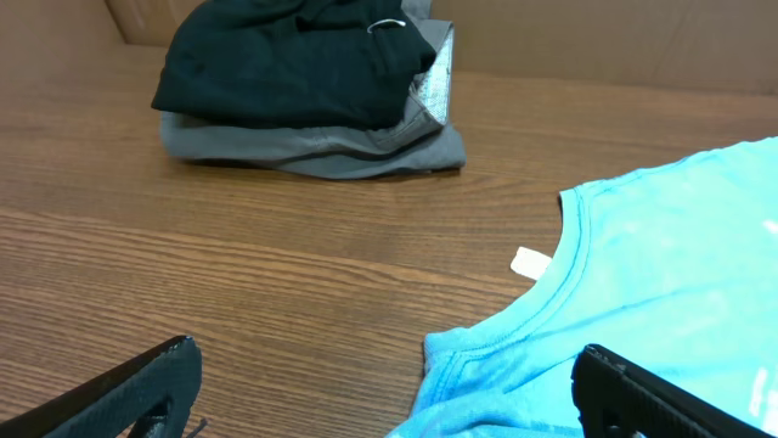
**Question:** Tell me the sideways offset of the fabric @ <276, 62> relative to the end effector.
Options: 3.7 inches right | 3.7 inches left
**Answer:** 3.7 inches left

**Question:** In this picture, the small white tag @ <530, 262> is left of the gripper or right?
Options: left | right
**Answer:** right

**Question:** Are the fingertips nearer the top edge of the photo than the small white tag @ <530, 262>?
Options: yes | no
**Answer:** no

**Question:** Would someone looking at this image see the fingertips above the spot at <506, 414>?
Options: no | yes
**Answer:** yes

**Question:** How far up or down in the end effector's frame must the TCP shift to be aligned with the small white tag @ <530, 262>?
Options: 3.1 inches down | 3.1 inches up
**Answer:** 3.1 inches down

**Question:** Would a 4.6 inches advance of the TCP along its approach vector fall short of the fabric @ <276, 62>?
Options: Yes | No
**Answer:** Yes

